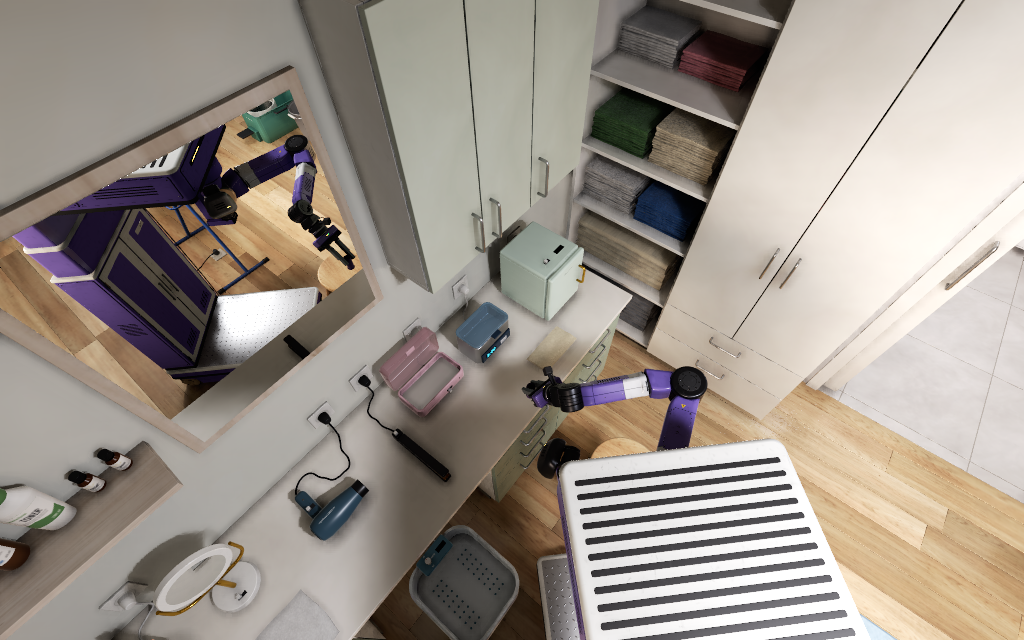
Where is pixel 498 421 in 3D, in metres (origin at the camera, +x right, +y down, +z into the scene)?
(-0.050, 0.373, 1.756)

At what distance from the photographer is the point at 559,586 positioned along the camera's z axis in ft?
6.461

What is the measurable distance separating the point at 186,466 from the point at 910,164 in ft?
7.035

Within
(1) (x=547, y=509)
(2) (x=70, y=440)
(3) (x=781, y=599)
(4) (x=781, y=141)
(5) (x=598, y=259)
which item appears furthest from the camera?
(5) (x=598, y=259)

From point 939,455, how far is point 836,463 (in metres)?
0.539

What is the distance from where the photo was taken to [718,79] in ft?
5.607

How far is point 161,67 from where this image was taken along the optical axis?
2.571 ft

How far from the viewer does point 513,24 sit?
109.9 centimetres

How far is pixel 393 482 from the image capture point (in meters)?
1.635

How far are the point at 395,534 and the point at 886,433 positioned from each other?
2544 mm

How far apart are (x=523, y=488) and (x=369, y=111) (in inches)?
75.50

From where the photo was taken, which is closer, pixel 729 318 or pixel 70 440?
pixel 70 440

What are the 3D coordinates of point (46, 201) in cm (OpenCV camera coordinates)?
(-72.1, -18.4, 74.1)

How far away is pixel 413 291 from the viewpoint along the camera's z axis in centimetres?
170.4

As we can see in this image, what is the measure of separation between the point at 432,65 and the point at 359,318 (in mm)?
809

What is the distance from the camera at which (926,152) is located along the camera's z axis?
1289 millimetres

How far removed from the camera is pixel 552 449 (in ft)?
3.798

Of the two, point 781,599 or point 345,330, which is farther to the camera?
point 345,330

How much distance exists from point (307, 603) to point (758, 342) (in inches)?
78.59

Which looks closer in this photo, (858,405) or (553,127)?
(553,127)

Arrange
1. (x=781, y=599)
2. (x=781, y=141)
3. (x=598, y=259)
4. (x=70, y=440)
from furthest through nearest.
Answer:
1. (x=598, y=259)
2. (x=781, y=141)
3. (x=70, y=440)
4. (x=781, y=599)

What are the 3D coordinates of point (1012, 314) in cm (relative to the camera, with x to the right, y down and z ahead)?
(307.1, -3.4, 293.3)

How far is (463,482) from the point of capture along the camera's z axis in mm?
1632
